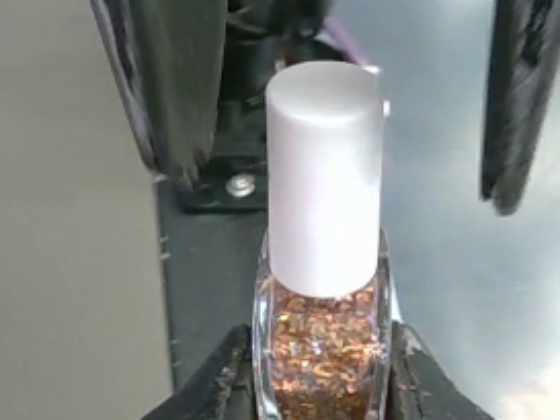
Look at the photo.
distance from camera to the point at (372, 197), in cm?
Maybe 11.0 cm.

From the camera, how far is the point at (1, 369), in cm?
Maybe 37.7 cm.

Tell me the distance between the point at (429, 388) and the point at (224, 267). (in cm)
Looks like 33.1 cm.

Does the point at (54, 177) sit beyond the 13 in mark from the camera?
yes

